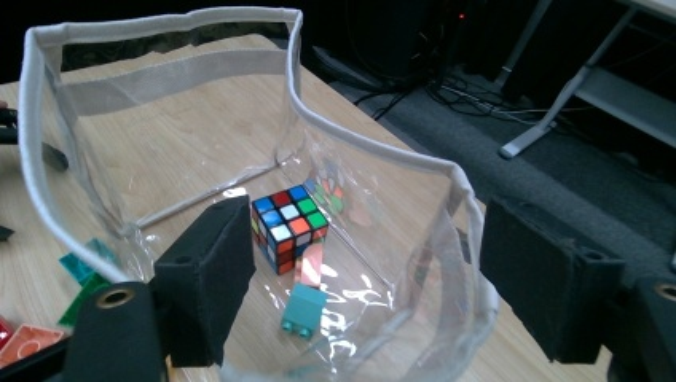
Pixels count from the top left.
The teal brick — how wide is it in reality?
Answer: roughly 32 mm
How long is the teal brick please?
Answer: roughly 46 mm
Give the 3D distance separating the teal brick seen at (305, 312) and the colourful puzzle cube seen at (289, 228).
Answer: roughly 76 mm
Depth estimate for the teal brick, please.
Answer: roughly 301 mm
